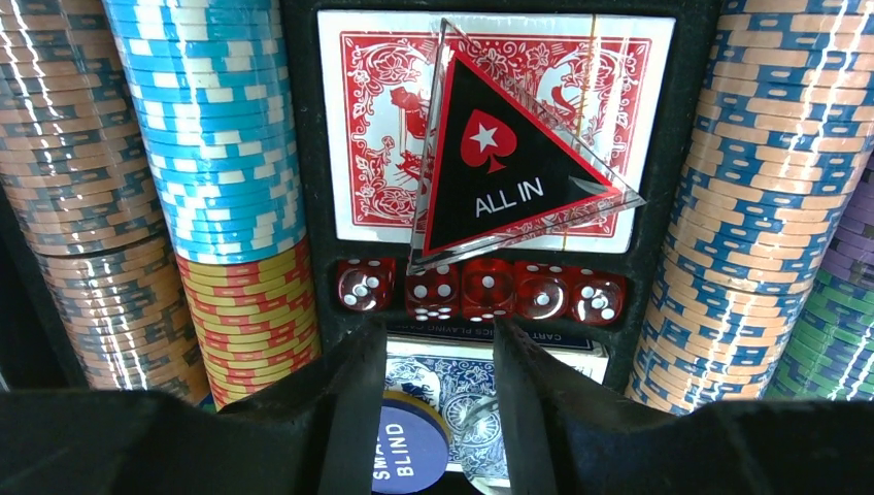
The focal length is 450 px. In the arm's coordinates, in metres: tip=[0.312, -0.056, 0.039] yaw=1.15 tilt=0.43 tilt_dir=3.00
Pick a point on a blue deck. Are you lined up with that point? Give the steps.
Blue deck: pixel (464, 376)
Going straight down, the gripper lands at: (442, 321)
Gap right in the picture ≈ 0.008 m
Gap up in the picture ≈ -0.020 m
Picture right, in the arm's axes = (cos(yaw), sin(yaw)) = (cos(1.15), sin(1.15)) = (0.408, 0.913)
Picture up, in the arm's axes = (-sin(yaw), cos(yaw)) = (-0.913, 0.408)
Move = gap right * picture right + gap up * picture up = 0.008 * (0.408, 0.913) + (-0.020) * (-0.913, 0.408) = (0.022, -0.001) m
Target = tip + move = (0.312, -0.056) + (0.022, -0.001) = (0.334, -0.057) m
Length of the move = sqrt(0.022^2 + (-0.001)^2) = 0.022 m
Lined up (within 0.02 m)? 0.022 >= 0.02, so no
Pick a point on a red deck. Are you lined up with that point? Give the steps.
Red deck: pixel (372, 93)
Going straight down, the gripper lands at: (442, 321)
Gap right in the picture ≈ -0.018 m
Gap up in the picture ≈ 0.075 m
Picture right, in the arm's axes = (cos(yaw), sin(yaw)) = (cos(1.15), sin(1.15)) = (0.408, 0.913)
Picture up, in the arm's axes = (-sin(yaw), cos(yaw)) = (-0.913, 0.408)
Move = gap right * picture right + gap up * picture up = -0.018 * (0.408, 0.913) + 0.075 * (-0.913, 0.408) = (-0.076, 0.014) m
Target = tip + move = (0.312, -0.056) + (-0.076, 0.014) = (0.236, -0.042) m
Length of the move = sqrt((-0.076)^2 + 0.014^2) = 0.077 m
Lined up (within 0.02 m)? 0.077 >= 0.02, so no
